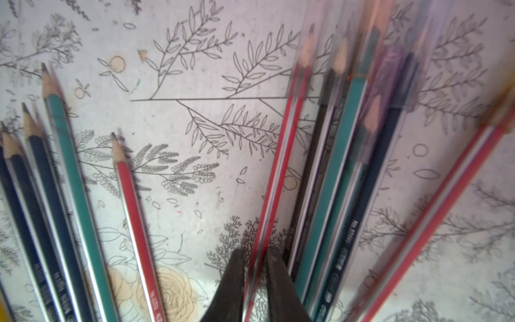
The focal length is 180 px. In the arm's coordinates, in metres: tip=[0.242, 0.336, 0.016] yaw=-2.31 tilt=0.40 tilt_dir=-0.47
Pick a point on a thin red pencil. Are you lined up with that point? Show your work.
Thin red pencil: pixel (394, 271)
Where the gripper would land: (255, 259)
Offset right in the picture ≈ 0.071 m
Offset up in the picture ≈ -0.002 m
Picture right, in the arm's axes = (cos(yaw), sin(yaw)) = (cos(-2.31), sin(-2.31)) = (-0.674, -0.739)
Picture up, in the arm's axes = (-sin(yaw), cos(yaw)) = (0.739, -0.674)
Move = offset right * picture right + offset up * picture up = 0.071 * (-0.674, -0.739) + (-0.002) * (0.739, -0.674) = (-0.049, -0.051) m
Target = tip + move = (0.242, 0.336) + (-0.049, -0.051) = (0.193, 0.285) m
Distance to move = sqrt((-0.049)^2 + (-0.051)^2) = 0.071 m
Lined up (within 0.02 m)? 0.071 >= 0.02, so no
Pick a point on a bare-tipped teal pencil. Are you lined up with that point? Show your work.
Bare-tipped teal pencil: pixel (63, 138)
Where the gripper would land: (255, 259)
Offset right in the picture ≈ -0.106 m
Offset up in the picture ≈ 0.060 m
Picture right, in the arm's axes = (cos(yaw), sin(yaw)) = (cos(-2.31), sin(-2.31)) = (-0.674, -0.739)
Picture up, in the arm's axes = (-sin(yaw), cos(yaw)) = (0.739, -0.674)
Move = offset right * picture right + offset up * picture up = -0.106 * (-0.674, -0.739) + 0.060 * (0.739, -0.674) = (0.116, 0.038) m
Target = tip + move = (0.242, 0.336) + (0.116, 0.038) = (0.358, 0.374) m
Distance to move = sqrt(0.116^2 + 0.038^2) = 0.122 m
Lined up (within 0.02 m)? 0.122 >= 0.02, so no
